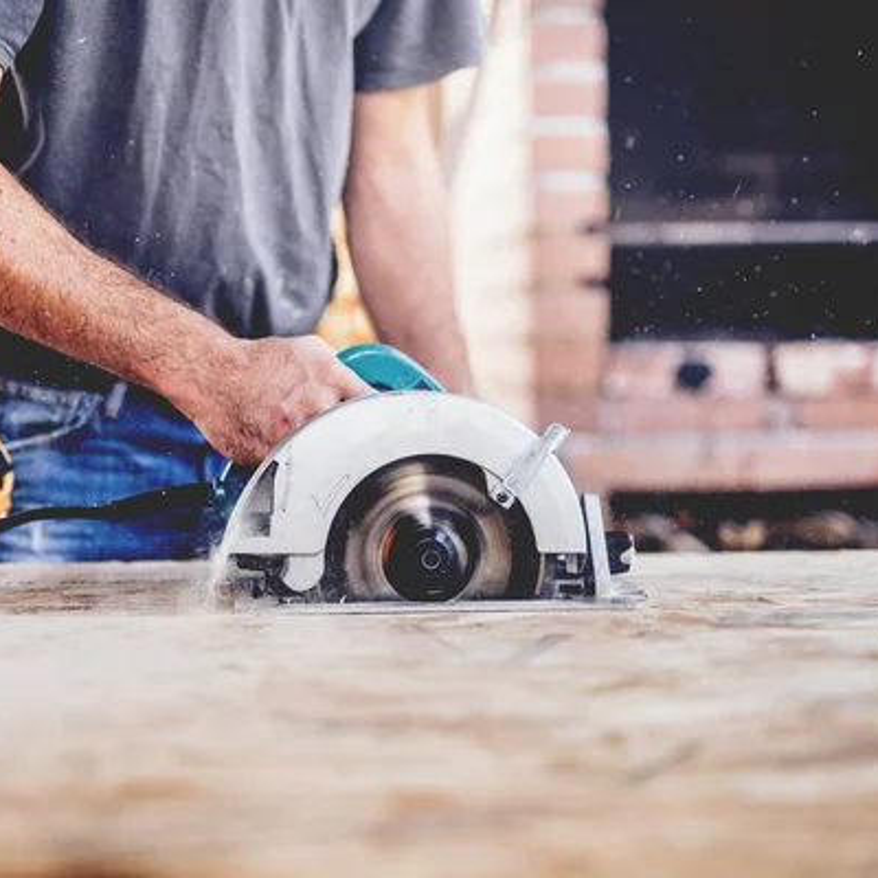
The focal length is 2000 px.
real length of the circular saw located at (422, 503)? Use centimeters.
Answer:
28
